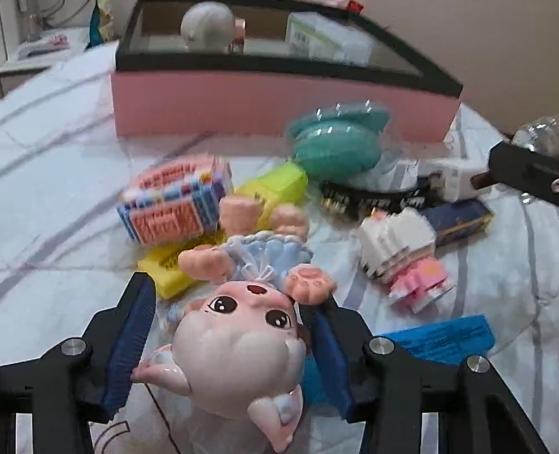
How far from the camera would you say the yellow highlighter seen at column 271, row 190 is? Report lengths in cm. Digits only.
17.4
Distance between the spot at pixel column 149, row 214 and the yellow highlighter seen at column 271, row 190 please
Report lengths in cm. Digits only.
6.7
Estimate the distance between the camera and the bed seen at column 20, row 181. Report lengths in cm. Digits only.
15.2
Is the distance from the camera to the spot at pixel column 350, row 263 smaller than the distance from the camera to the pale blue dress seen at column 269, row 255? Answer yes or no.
no
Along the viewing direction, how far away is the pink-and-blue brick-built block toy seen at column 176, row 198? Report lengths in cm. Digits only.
13.3
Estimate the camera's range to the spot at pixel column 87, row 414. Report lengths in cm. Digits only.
6.0
